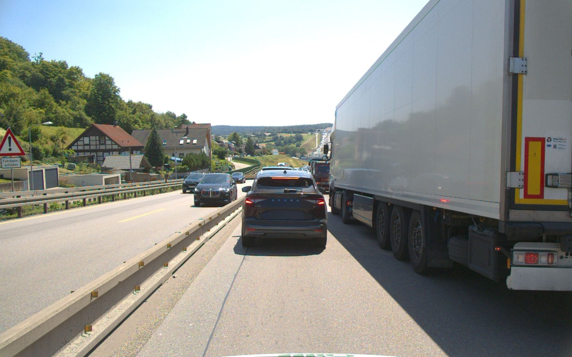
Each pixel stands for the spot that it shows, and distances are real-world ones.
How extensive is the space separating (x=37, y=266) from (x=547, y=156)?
7910 mm

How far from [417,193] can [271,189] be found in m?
3.04

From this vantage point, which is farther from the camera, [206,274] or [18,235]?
[18,235]

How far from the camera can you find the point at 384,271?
25.4ft

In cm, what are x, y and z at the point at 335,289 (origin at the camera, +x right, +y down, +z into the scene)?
(61, 148, 657)

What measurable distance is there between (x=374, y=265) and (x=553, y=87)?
4634 millimetres

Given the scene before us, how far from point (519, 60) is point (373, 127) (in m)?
6.63

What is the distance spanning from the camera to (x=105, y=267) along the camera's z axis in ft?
27.2

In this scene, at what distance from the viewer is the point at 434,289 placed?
6514 mm

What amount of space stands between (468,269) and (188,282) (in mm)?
3979

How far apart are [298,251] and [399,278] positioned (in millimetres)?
2803

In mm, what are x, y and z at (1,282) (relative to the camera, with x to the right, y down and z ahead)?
(-4285, 1508, 7115)

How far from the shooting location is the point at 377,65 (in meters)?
10.8

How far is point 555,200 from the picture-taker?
4165 mm

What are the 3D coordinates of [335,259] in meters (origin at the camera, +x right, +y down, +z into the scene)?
(0.83, 1.48, 8.89)

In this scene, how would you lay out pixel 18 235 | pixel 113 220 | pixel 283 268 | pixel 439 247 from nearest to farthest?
pixel 439 247 → pixel 283 268 → pixel 18 235 → pixel 113 220

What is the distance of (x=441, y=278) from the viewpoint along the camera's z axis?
23.4ft

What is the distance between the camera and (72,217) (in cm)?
1793

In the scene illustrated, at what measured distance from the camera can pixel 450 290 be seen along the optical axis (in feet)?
21.2

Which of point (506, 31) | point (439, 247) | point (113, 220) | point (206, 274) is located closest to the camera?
point (506, 31)

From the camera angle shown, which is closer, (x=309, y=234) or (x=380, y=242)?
(x=309, y=234)

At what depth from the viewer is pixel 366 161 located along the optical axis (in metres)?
11.9

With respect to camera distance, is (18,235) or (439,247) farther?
(18,235)
